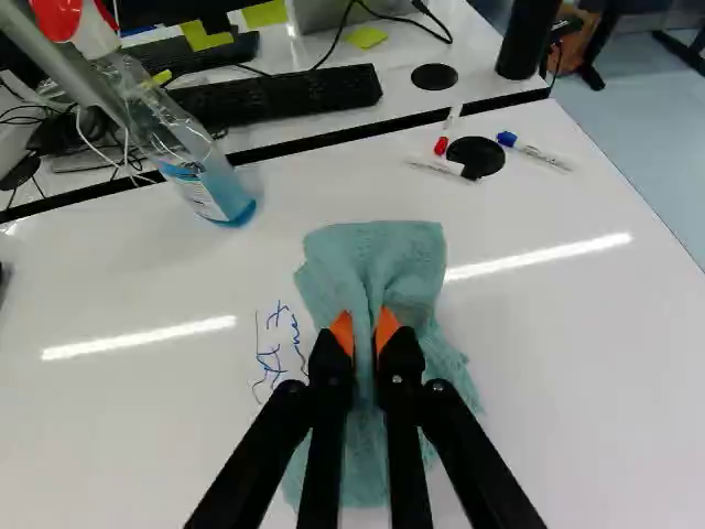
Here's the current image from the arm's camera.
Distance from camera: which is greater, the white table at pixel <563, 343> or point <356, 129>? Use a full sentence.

Of the white table at pixel <563, 343> and point <356, 129>, the one sitting further away is point <356, 129>.

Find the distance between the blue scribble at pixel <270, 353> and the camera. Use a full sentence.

From the lens, the blue scribble at pixel <270, 353> is about 31 centimeters away.

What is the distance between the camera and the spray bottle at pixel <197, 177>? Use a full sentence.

The distance between the camera and the spray bottle at pixel <197, 177> comes out to 30 centimeters.

